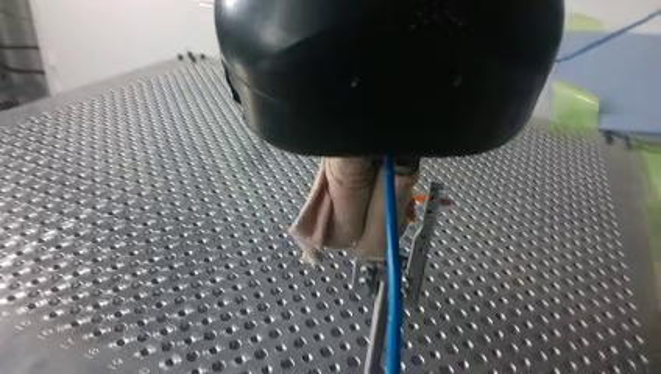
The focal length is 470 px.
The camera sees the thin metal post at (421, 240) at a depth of 0.20 metres.
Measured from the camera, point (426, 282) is 0.40 metres away.
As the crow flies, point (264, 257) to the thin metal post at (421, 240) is 0.24 metres.
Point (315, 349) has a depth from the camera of 0.33 metres.
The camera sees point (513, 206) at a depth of 0.53 metres.
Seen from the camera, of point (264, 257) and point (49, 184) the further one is point (49, 184).
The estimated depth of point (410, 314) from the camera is 0.37 metres.
